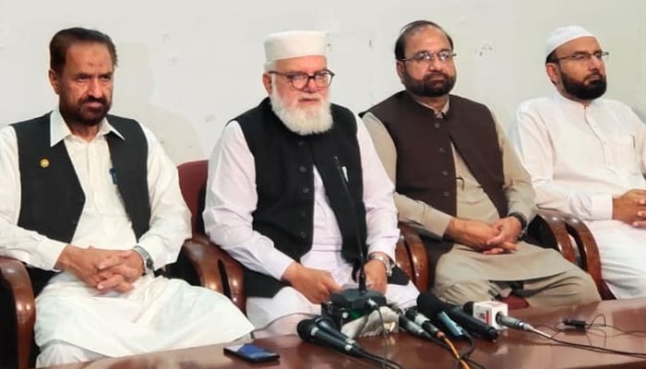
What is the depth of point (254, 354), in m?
2.287
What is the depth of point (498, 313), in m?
2.541
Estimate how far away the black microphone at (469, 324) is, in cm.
247.5
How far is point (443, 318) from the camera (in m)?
2.541
